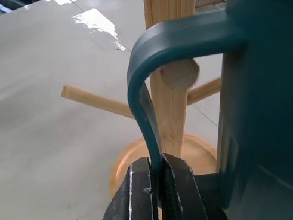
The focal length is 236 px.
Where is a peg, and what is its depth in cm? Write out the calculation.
Pixel: (179, 73)
Edge pixels: (162, 79), (198, 71)
Size in the image = √((198 − 162)² + (79 − 71)²) = 37 px
Physical size ≈ 1.3 cm
Distance = focal length × physical size / size in the image = 236 × 1.3 / 37 = 8.3 cm
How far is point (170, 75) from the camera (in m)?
0.082
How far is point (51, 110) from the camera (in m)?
0.330
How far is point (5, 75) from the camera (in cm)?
39.1
